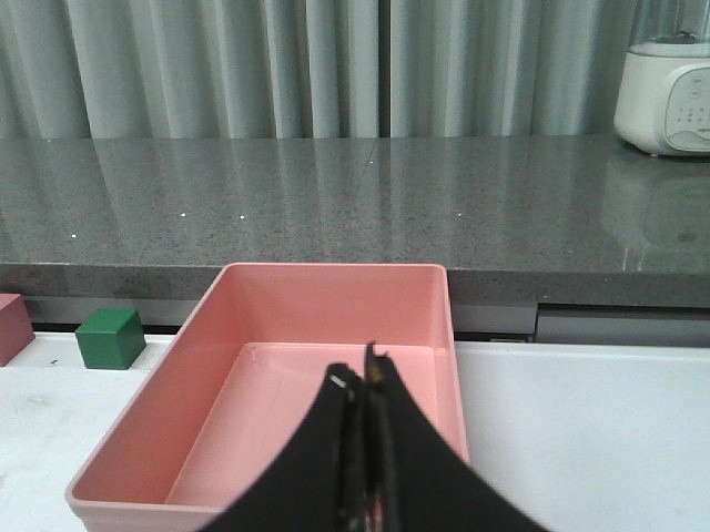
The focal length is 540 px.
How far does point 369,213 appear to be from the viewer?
0.757m

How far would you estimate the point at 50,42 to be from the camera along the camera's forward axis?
1.204m

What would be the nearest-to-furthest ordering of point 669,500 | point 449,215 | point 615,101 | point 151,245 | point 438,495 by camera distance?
point 438,495 < point 669,500 < point 151,245 < point 449,215 < point 615,101

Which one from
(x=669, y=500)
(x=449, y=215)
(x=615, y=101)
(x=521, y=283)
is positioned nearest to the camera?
(x=669, y=500)

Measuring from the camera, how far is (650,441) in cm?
48.2

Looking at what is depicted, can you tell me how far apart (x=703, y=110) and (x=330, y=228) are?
62.8 centimetres

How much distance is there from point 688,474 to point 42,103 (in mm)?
1351

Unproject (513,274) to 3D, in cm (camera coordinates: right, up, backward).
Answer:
(17.3, -2.3, -58.6)

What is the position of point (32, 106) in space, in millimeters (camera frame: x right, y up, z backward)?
(-731, 336, -1265)

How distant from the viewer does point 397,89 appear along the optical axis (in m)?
1.141

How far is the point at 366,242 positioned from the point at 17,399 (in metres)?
0.410

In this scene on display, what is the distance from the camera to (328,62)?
3.760ft

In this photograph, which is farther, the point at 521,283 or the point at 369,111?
the point at 369,111

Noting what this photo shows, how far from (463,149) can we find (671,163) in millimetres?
351

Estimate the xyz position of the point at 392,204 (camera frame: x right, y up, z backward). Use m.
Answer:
(0.059, 0.070, -0.787)

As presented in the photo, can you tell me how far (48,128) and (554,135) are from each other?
112.3 cm

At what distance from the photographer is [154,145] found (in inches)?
45.75

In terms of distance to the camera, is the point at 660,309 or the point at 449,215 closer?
the point at 660,309

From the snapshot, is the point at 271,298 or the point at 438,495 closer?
the point at 438,495

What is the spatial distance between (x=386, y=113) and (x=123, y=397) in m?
0.825

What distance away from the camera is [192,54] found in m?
1.186

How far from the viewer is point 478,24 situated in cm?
109.0

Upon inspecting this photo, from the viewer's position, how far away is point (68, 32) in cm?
121.6
